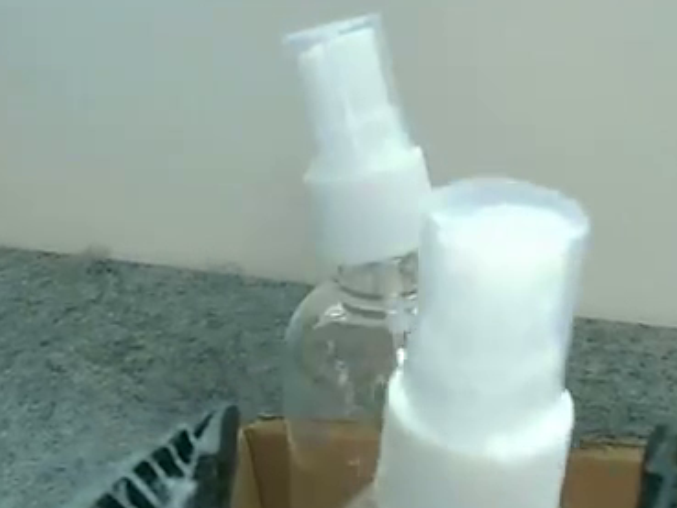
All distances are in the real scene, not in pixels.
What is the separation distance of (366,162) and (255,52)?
0.188 meters

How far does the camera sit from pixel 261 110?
32.7 cm

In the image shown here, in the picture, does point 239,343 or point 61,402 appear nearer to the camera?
point 61,402

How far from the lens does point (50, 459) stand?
26.1 cm

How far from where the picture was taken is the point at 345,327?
16.1cm

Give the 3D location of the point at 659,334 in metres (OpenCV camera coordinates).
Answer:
(0.120, 0.030, 0.311)

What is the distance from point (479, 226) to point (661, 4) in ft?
0.716

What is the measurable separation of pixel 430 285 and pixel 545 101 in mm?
224

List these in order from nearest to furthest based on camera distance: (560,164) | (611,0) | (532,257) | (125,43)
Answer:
(532,257) < (611,0) < (560,164) < (125,43)

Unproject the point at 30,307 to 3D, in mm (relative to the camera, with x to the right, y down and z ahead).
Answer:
(-127, 22, 339)

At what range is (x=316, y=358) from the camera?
168 millimetres

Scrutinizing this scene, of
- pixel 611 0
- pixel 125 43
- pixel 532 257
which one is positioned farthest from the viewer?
pixel 125 43

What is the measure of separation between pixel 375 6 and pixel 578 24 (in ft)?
0.230

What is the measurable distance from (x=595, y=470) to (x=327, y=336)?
8.3 centimetres

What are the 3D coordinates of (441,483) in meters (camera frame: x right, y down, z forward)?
(0.012, 0.026, 0.094)

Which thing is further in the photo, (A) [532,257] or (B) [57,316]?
(B) [57,316]

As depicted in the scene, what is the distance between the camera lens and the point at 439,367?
9.0 centimetres

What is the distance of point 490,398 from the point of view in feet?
0.294

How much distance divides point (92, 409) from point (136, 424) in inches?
0.74

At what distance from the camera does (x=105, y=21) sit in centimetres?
32.7

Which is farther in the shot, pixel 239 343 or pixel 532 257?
pixel 239 343

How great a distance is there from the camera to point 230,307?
1.099ft

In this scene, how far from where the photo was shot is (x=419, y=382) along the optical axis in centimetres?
9.3
